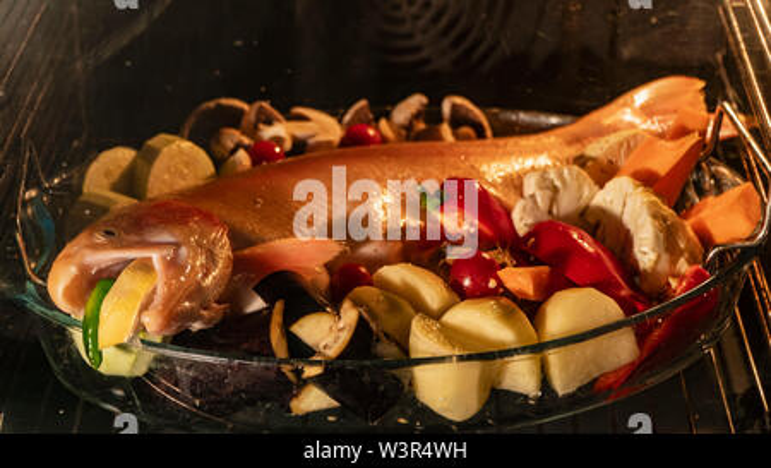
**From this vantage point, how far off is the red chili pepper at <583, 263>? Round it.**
0.79 m

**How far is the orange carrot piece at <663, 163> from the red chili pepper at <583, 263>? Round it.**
0.11 m

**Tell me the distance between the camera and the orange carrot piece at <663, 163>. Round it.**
0.86 m

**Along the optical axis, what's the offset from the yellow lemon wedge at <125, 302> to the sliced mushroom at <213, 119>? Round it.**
0.23 m

